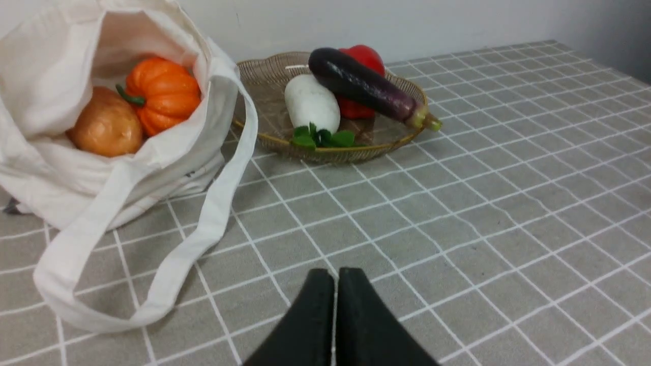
(1) distance from camera to the white radish located at [311, 101]?
Solution: ~19.2 inches.
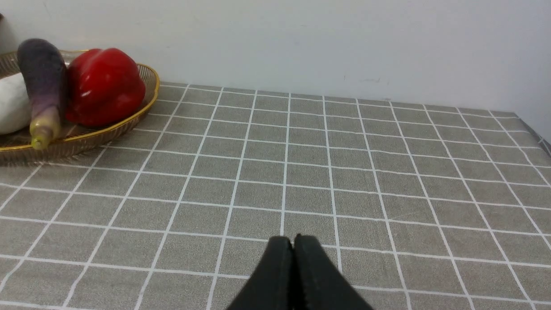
(2) distance from camera to the spot at pixel [280, 219]?
Solution: ~13.6 inches.
